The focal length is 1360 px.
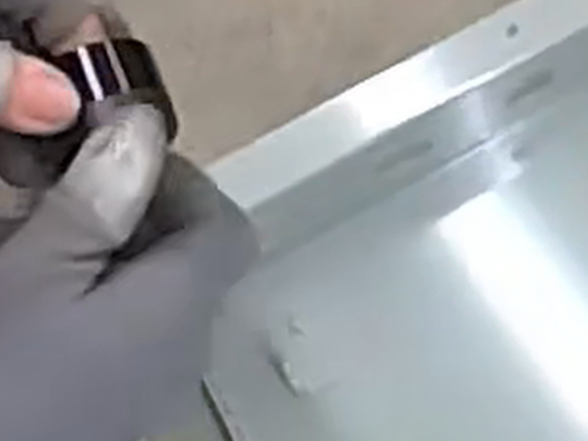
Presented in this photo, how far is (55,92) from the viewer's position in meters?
0.403

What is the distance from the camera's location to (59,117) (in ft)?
1.328

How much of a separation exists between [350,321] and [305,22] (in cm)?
13.7

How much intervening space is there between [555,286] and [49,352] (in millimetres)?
226

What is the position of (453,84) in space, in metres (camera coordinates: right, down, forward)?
(0.058, -0.049, 0.491)

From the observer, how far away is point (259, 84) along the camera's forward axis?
1.917ft

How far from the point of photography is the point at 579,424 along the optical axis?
515 mm

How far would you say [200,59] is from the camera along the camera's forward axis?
0.590 metres

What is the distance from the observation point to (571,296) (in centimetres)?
52.5

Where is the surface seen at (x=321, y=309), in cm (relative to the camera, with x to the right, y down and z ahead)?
(1.1, 3.5, 54.0)

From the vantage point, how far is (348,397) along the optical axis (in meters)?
0.534

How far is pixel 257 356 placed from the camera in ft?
1.771

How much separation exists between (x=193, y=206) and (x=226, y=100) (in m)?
0.168

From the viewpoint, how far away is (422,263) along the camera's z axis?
21.08 inches

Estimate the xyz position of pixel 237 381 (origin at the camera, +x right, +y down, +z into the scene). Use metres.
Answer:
(-0.021, 0.063, 0.539)
